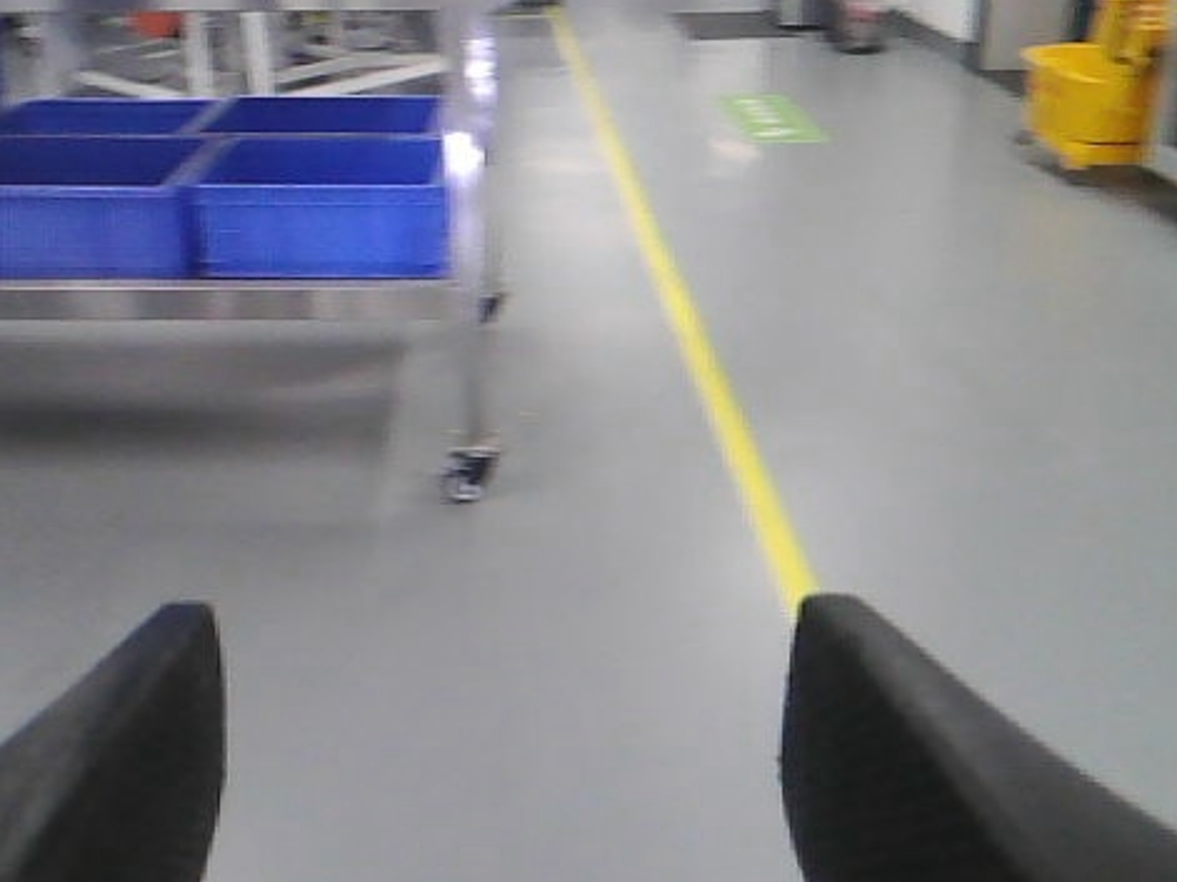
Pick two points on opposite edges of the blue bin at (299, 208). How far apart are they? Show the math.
Actual size ≈ 40.1 cm
Edge pixels: (196, 208), (448, 208)
Size in pixels = 448 - 196 = 252 px
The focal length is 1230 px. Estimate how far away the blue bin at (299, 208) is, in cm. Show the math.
Distance from the camera = focal length × actual size / size in pixels = 1230 × 40.1 / 252 = 195.7 cm
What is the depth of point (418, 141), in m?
2.186
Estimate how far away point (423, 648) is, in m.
1.745
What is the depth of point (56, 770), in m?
0.085
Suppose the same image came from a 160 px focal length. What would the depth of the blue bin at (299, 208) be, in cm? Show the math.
Distance from the camera = focal length × actual size / size in pixels = 160 × 40.1 / 252 = 25.5 cm
